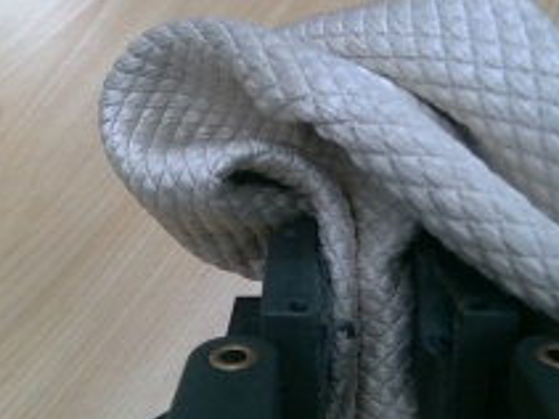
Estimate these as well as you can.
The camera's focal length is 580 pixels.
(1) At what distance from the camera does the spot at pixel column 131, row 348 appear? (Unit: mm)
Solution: Around 188 mm.
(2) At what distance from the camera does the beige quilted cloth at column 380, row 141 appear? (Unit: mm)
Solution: Around 76 mm.
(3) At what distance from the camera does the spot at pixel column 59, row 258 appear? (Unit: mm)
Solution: Around 206 mm.
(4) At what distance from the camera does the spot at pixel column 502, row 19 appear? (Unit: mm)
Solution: Around 79 mm.
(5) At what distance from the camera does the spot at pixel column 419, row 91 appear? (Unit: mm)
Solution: Around 83 mm.
